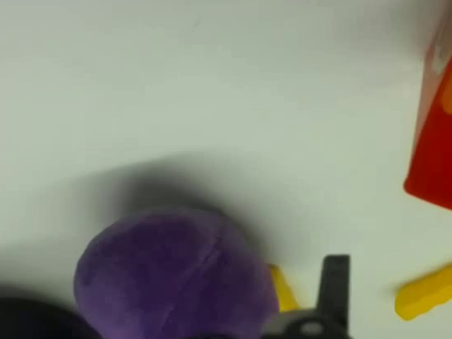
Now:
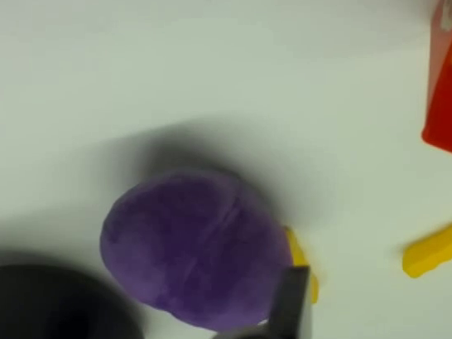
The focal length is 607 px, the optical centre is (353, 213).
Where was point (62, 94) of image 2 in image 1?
[38, 128]
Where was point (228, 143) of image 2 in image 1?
[212, 180]
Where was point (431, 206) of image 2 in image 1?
[424, 247]
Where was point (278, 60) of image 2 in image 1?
[263, 96]
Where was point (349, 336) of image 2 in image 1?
out of view
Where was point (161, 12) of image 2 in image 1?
[140, 45]
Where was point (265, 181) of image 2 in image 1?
[250, 219]
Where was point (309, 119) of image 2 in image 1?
[295, 157]
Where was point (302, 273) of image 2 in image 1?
on the gripper
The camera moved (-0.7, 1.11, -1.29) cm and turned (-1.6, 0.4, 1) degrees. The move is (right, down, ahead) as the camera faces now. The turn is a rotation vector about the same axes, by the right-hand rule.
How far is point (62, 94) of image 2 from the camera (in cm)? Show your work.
In image 1: (38, 128)
Lens distortion: small
Corrected for the turn = (38, 128) rotated by (1.6, -0.4, -1) degrees = (30, 116)
Parallax in x = 30 - 62 = -32 px
Pixels from centre = 30 - 353 = -323 px
Depth = (focal length * move right - pixels from centre * move ahead) / parallax = (607 * (-0.7) - (-323) * (-1.29)) / (-32) = (-424.9 - 416.67) / (-32) = -841.57 / (-32) = 26.3 cm
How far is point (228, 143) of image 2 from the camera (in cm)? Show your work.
In image 1: (212, 180)
Lens distortion: small
Corrected for the turn = (212, 180) rotated by (1.6, -0.4, -1) degrees = (207, 165)
Parallax in y = 165 - 143 = 22 px
Pixels from centre = 165 - 213 = -48 px
Depth = (focal length * move down - pixels from centre * move ahead) / parallax = (607 * 1.11 - (-48) * (-1.29)) / 22 = (673.77 - 61.92) / 22 = 611.85 / 22 = 27.8 cm
